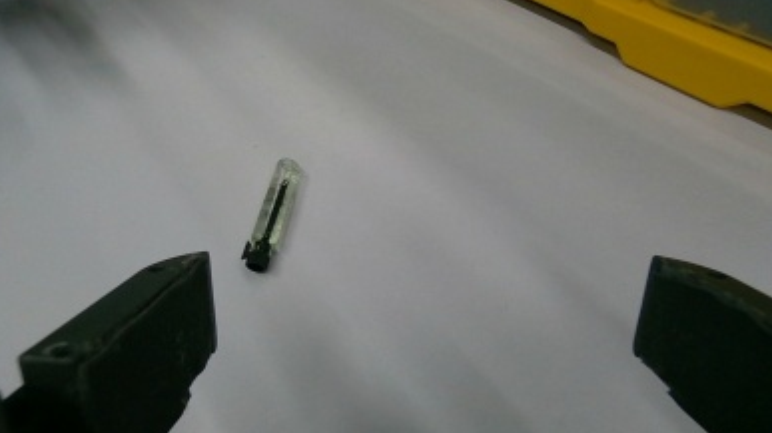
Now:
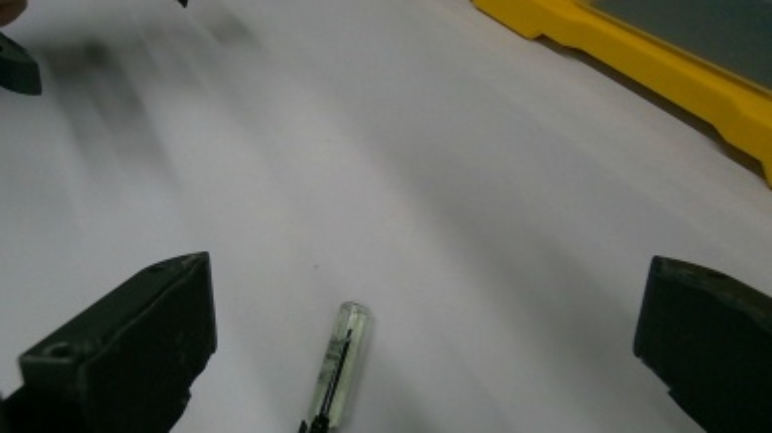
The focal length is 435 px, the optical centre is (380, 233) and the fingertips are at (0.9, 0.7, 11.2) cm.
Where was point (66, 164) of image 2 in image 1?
[17, 85]
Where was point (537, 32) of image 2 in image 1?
out of view
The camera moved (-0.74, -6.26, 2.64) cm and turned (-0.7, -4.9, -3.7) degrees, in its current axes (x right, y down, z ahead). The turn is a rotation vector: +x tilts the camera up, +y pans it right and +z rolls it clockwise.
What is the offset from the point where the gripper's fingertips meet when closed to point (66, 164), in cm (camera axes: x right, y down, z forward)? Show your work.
In image 1: (17, 85)
Lens distortion: small
With the camera's turn undone = (17, 85) rotated by (0.7, 4.9, 3.7) degrees = (84, 68)
Disparity in y = 68 - 164 = -96 px
Pixels from centre = 68 - 233 = -165 px
Depth = (focal length * move down - pixels from centre * move ahead) / disparity = (435 * (-6.26) - (-165) * 2.64) / (-96) = (-2723.1 - (-435.6)) / (-96) = -2287.5 / (-96) = 23.8 cm
Right of the camera = (x - centre x) * depth / focal length = (66 - 380) * 23.8 / 435 = -17.2 cm
Down from the camera = (y - centre y) * depth / focal length = (164 - 233) * 23.8 / 435 = -3.8 cm
From the fingertips = (right, down, depth) - fingertips = (-17.2, -3.8, 23.8) - (0.9, 0.7, 11.2) = (-18.1, -4.5, 12.6) cm
Between the fingers? no
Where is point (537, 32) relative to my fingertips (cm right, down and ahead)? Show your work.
In image 1: out of view, so can't triangulate
Estimated depth ≈ 24.5 cm
Right of the camera = (x - centre x) * depth / focal length = (537 - 380) * 24.5 / 435 = 8.8 cm
Down from the camera = (y - centre y) * depth / focal length = (32 - 233) * 24.5 / 435 = -11.3 cm
From the fingertips = (right, down, depth) - fingertips = (8.8, -11.3, 24.5) - (0.9, 0.7, 11.2) = (7.9, -12.0, 13.3) cm
Between the fingers? no
